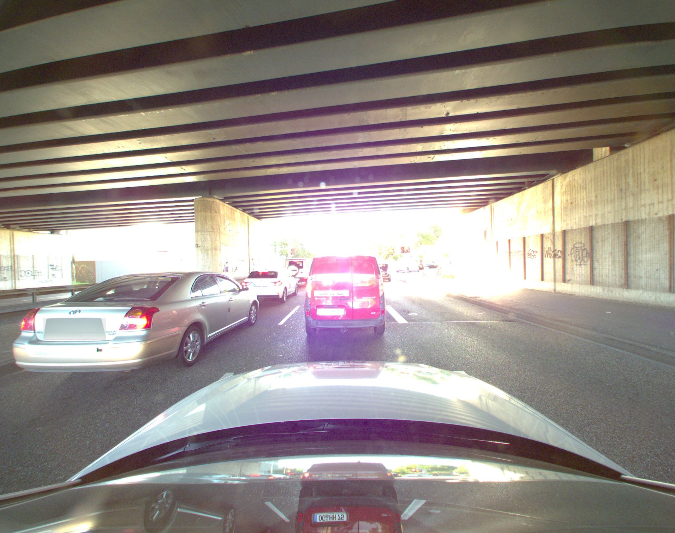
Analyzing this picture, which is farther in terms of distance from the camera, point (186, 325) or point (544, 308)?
point (544, 308)

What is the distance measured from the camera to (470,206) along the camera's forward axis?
17.6m

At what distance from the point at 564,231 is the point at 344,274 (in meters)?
9.70

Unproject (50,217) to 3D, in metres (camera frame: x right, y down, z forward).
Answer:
(-20.18, -3.23, 17.48)

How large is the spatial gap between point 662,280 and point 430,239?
65006 mm

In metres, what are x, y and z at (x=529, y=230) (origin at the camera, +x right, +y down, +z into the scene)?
(8.58, -1.54, 11.56)

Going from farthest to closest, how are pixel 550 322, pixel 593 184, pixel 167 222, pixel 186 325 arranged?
pixel 167 222
pixel 593 184
pixel 550 322
pixel 186 325

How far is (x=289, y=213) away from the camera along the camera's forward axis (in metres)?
18.7

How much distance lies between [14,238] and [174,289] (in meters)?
28.3

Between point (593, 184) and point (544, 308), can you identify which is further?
point (593, 184)

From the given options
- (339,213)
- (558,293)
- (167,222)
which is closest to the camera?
(558,293)

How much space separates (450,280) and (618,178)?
34.5ft

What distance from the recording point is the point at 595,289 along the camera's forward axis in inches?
337

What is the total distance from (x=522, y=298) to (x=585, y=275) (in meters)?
2.25

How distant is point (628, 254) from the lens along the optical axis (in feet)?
24.7

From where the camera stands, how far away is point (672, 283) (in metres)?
6.53

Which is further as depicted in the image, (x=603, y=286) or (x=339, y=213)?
(x=339, y=213)

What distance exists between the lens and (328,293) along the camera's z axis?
17.0 ft

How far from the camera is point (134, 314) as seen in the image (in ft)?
10.4

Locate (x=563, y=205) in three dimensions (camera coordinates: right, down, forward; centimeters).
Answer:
(854, -225, 973)

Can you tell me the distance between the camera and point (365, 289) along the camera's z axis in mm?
5195

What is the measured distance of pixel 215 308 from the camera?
4.56 meters

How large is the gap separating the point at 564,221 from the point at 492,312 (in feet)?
17.9
